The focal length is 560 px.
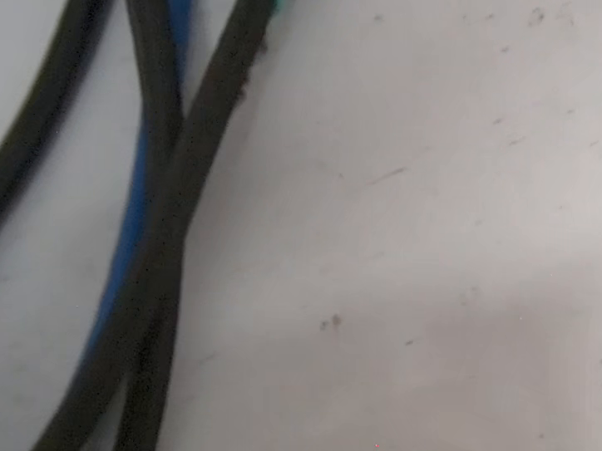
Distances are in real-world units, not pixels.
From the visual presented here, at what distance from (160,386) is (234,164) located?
40 mm

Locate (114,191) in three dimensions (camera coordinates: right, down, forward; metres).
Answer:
(-0.032, -0.005, 0.108)

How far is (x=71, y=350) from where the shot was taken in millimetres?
102

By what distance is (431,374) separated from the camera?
0.102m

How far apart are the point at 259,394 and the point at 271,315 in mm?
14

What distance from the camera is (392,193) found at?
0.355 feet

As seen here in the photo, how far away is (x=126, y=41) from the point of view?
0.113 m

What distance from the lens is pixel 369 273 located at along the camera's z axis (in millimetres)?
105

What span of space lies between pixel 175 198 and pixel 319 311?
0.031 metres

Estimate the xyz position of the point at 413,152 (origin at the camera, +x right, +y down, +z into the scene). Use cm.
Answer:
(2.3, -1.3, 11.0)

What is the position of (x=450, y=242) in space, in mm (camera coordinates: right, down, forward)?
(29, 3, 107)

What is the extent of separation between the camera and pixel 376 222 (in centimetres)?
10.7

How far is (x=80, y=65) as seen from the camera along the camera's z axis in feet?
0.367

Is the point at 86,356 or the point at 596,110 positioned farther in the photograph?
the point at 596,110

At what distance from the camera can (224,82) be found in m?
0.101

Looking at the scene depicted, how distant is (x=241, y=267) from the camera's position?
0.344 ft

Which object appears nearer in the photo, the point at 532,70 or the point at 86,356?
the point at 86,356

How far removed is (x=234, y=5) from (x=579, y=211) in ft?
0.243

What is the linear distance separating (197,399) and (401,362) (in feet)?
0.122

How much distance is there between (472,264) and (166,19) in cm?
6.9
